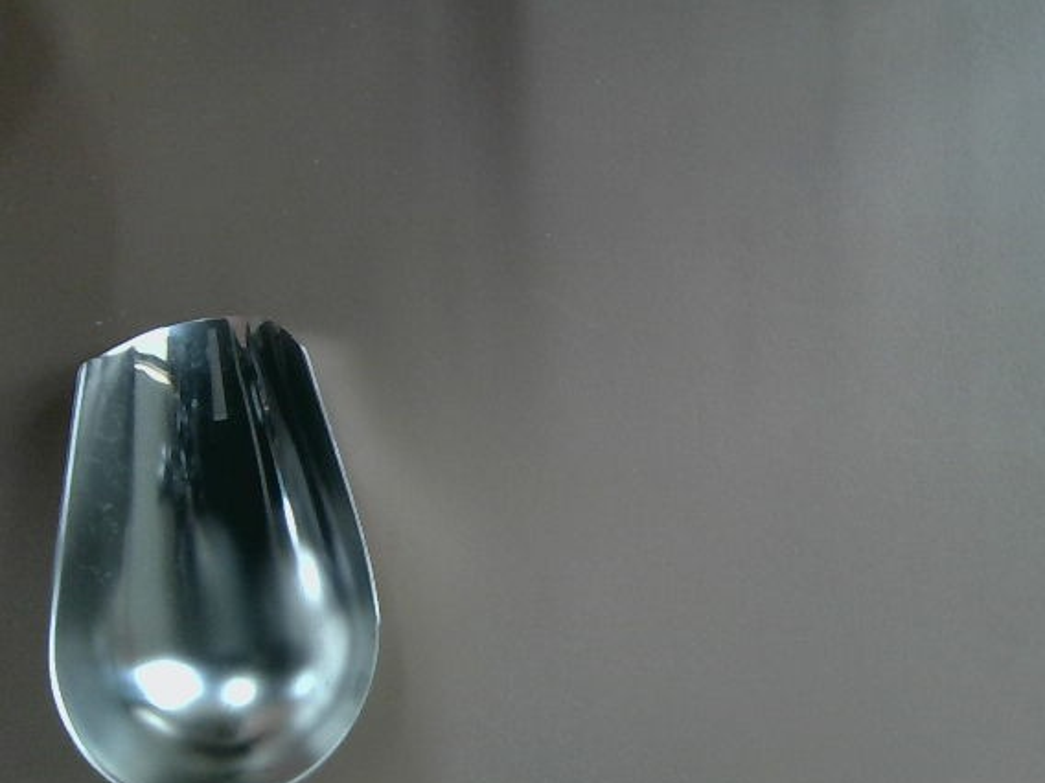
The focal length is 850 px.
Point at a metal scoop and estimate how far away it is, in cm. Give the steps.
Pixel: (214, 614)
Edges: (54, 572), (375, 594)
Apparent size = sqrt((375 - 54)**2 + (594 - 572)**2) = 322 px
Actual size ~ 9.5 cm
Distance from the camera = focal length * actual size / apparent size = 850 * 9.5 / 322 = 25.1 cm
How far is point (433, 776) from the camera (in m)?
0.300
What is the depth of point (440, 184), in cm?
28.2
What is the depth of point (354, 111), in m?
0.278
